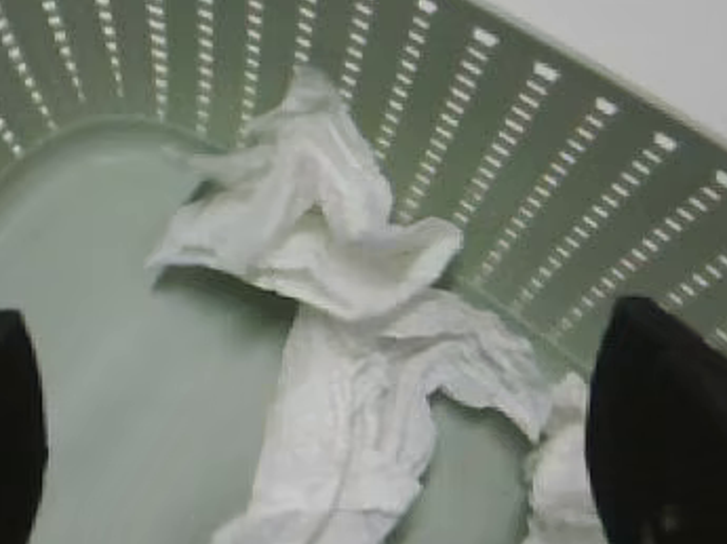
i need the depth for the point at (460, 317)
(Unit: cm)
~23.6 cm
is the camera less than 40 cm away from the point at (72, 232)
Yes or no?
yes
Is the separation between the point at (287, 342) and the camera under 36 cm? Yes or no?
yes
